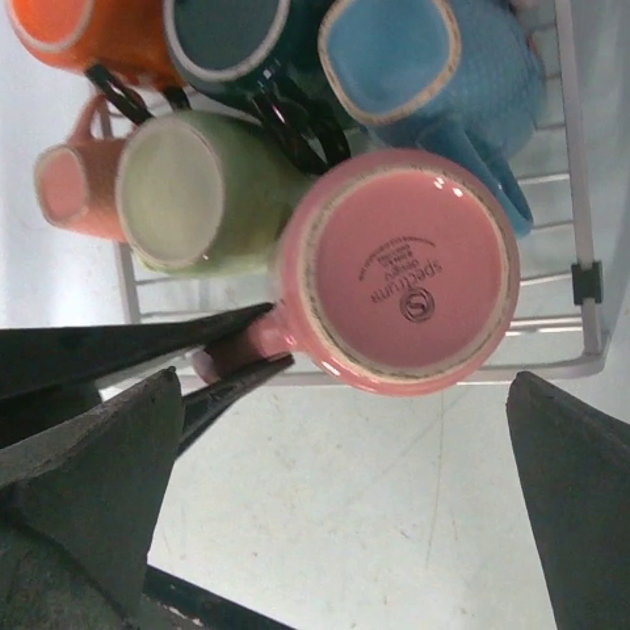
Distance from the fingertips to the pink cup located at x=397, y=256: 6.1 cm.
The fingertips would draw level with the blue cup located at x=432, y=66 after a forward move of 10.9 cm.
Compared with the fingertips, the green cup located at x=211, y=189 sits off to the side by 6.2 cm to the left.
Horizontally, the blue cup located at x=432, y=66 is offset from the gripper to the right.
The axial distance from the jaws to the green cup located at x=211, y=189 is 13.0 cm.
